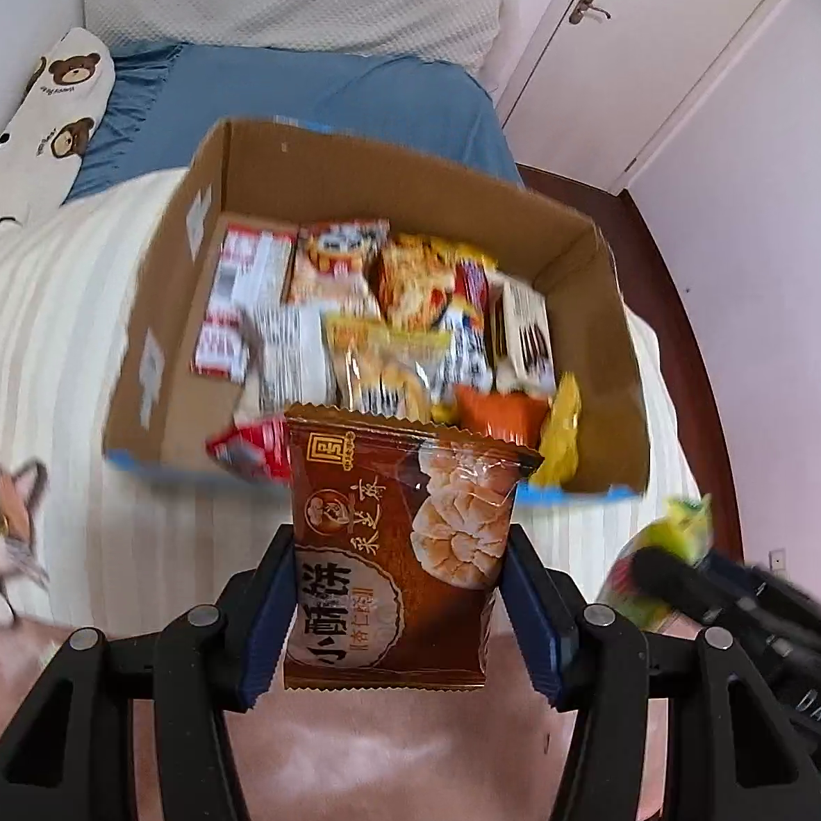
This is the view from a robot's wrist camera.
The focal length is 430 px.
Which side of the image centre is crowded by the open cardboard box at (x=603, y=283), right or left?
Right
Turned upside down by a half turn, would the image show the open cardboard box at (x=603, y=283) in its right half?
No
